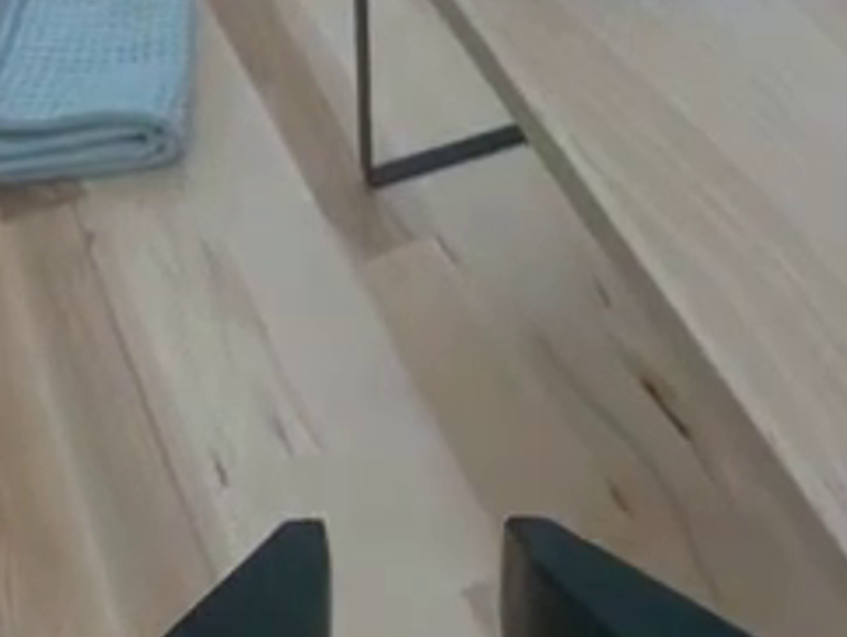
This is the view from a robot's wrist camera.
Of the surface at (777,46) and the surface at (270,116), the surface at (270,116) is lower.
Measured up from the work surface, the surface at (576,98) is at 146 mm.
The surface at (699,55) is 147 mm above the work surface.
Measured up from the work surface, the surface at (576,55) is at 146 mm.
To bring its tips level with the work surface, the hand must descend 260 mm.
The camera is 360 mm above the work surface.
